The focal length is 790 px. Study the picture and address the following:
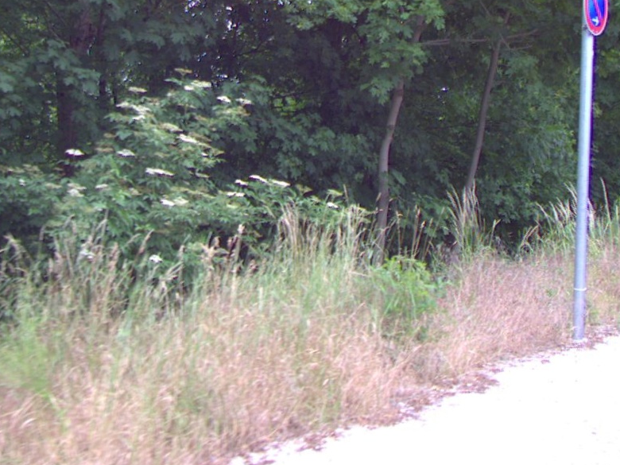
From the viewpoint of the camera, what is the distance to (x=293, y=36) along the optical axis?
1130 centimetres

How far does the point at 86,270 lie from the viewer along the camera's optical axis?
6.97 m

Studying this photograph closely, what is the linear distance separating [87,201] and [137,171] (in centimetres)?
92

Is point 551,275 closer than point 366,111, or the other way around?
point 551,275

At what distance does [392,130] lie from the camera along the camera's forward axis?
11.5 m

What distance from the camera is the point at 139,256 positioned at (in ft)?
23.8

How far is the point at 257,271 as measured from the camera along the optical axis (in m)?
6.96

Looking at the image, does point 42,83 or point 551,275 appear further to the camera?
point 42,83

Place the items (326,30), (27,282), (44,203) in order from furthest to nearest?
(326,30) > (27,282) > (44,203)

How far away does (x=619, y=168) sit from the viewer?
22.7 m

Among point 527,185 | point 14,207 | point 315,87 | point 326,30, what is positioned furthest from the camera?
point 527,185

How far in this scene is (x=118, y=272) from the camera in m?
7.08

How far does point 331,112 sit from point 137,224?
592 centimetres

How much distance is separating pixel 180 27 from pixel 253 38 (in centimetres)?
206

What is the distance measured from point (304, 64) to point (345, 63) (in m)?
1.67

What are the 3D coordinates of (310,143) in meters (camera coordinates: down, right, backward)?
(-1.16, -0.02, -10.80)

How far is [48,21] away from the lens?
34.5 feet

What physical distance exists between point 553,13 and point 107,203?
667 cm

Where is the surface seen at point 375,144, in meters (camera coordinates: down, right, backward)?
(-1.28, 0.93, -12.04)

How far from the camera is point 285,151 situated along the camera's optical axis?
33.6 feet

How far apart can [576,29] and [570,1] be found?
80 centimetres

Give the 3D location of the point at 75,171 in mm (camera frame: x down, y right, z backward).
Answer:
(-580, -2371, -7721)

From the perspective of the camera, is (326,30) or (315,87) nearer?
(315,87)
